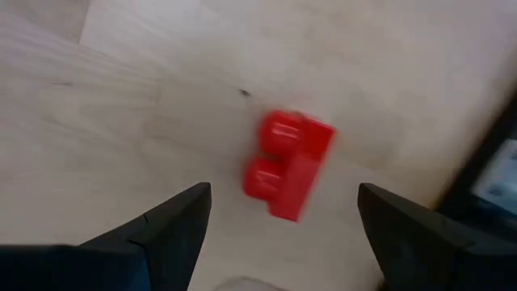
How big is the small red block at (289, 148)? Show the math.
Actual size ≈ 5.9 cm
Opposite edges: (267, 202), (303, 116)
Size in the image = √((303 - 267)² + (202 - 116)²) = 93 px
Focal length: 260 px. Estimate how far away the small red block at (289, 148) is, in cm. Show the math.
Distance = focal length × actual size / size in the image = 260 × 5.9 / 93 = 16.5 cm
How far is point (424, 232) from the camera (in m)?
0.068
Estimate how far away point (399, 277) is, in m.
0.079
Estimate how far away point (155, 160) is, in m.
0.170
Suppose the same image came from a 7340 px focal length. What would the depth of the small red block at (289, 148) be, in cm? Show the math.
Distance = focal length × actual size / size in the image = 7340 × 5.9 / 93 = 465.7 cm
